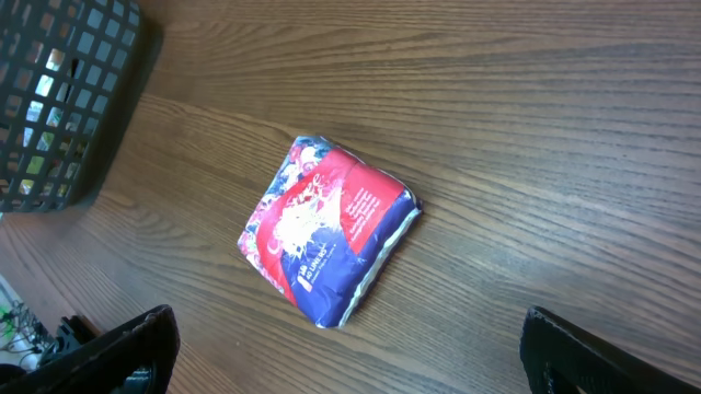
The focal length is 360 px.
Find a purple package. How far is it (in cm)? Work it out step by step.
Location: (336, 212)
Opposite edges: (280, 290), (365, 165)
Size in the image = √((365 − 280)² + (290 − 165)²) = 151 px
Actual size ≈ 12.9 cm
Distance = focal length × actual size ÷ size in the image = 360 × 12.9 ÷ 151 = 30.8 cm
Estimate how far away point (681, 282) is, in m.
0.222
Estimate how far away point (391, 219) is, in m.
0.272
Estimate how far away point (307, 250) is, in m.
0.292
